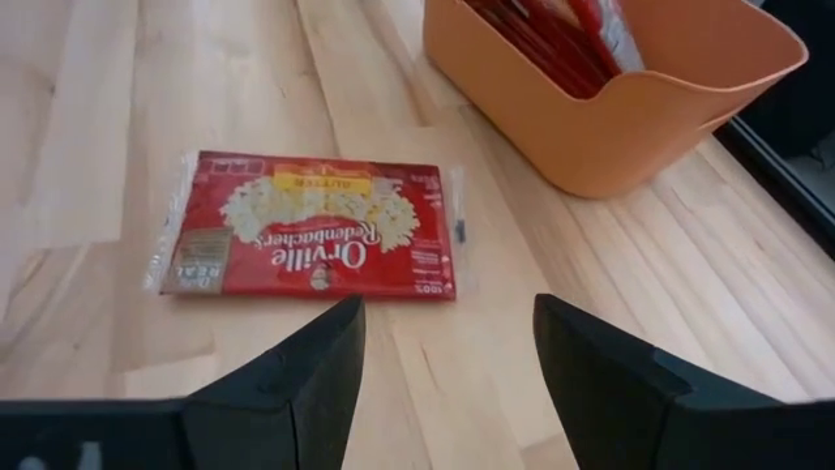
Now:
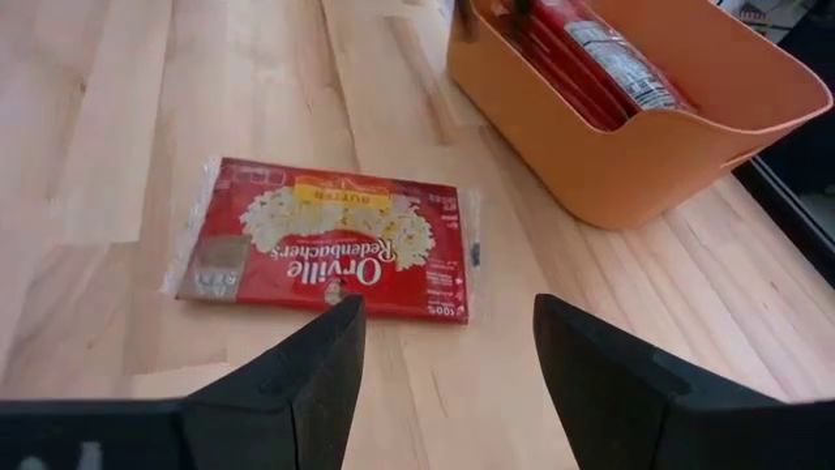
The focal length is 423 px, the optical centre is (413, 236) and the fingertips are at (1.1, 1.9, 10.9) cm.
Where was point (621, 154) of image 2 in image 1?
[599, 122]
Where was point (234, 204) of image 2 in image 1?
[214, 196]
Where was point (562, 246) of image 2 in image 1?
[548, 218]
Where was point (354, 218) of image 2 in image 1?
[336, 203]
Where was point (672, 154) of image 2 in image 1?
[650, 117]
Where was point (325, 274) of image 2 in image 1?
[310, 260]
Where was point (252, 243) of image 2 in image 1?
[234, 234]
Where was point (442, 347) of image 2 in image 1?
[432, 325]
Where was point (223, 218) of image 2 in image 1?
[204, 211]
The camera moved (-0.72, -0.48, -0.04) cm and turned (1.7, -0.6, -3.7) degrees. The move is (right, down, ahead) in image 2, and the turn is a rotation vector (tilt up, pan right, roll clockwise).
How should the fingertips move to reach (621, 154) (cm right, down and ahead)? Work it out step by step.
Match in image 1: (599, 122)
Lens distortion: small, but the parallax is too slight for a reliable depth
Estimated depth ~ 27.1 cm
Right of the camera = (x - centre x) * depth / focal length = (621 - 413) * 27.1 / 423 = 13.3 cm
Down from the camera = (y - centre y) * depth / focal length = (154 - 236) * 27.1 / 423 = -5.3 cm
From the fingertips = (right, down, depth) - fingertips = (13.3, -5.3, 27.1) - (1.1, 1.9, 10.9) = (12.2, -7.2, 16.2) cm
Between the fingers? no
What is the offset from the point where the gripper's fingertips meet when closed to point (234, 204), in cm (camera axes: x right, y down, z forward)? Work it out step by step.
Match in image 1: (214, 196)
Lens distortion: small
With the camera's turn undone = (214, 196) rotated by (-1.7, 0.6, 3.7) degrees = (222, 196)
Parallax in x = 222 - 234 = -12 px
Pixels from centre = 222 - 413 = -191 px
Depth = (focal length * move right - pixels from centre * move ahead) / parallax = (423 * (-0.72) - (-191) * (-0.04)) / (-12) = (-304.56 - 7.64) / (-12) = -312.2 / (-12) = 26.0 cm
Right of the camera ~ -11.2 cm
Down from the camera ~ -2.0 cm
From the fingertips = (right, down, depth) - fingertips = (-11.2, -2.0, 26.0) - (1.1, 1.9, 10.9) = (-12.3, -3.9, 15.1) cm
Between the fingers? no
